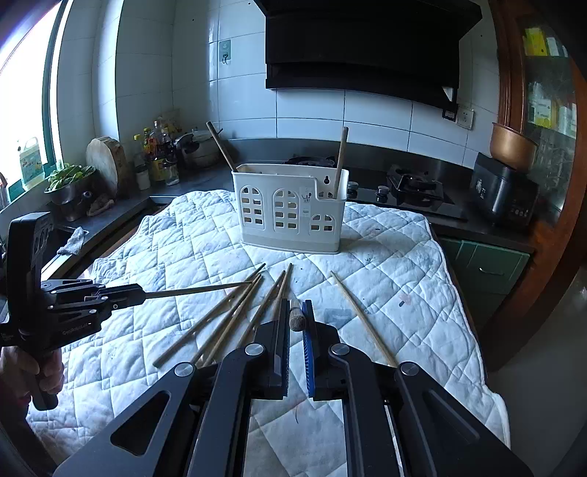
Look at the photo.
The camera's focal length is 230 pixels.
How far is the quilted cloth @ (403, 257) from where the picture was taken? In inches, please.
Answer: Around 16 inches.
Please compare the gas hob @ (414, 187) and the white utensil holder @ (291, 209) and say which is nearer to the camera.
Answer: the white utensil holder
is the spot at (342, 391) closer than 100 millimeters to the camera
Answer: Yes
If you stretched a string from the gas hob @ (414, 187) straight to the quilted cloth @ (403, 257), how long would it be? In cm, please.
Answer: Straight line: 49 centimeters.
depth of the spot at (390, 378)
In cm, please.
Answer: It's about 6 centimeters away.
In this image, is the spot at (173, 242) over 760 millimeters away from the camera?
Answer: No
